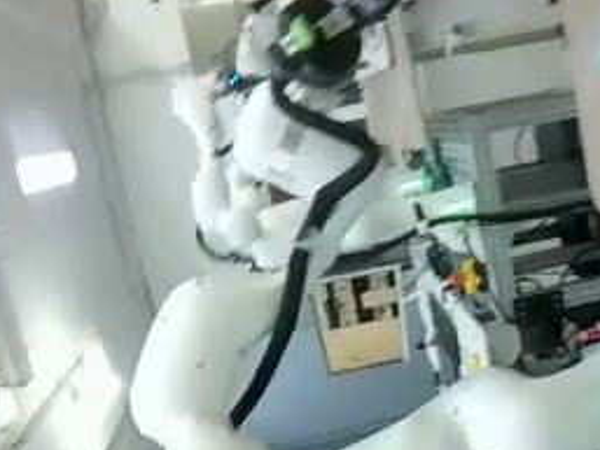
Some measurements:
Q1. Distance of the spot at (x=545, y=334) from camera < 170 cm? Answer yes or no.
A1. No.

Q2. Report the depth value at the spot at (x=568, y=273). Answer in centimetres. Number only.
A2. 285

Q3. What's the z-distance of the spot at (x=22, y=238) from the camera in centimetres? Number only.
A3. 391

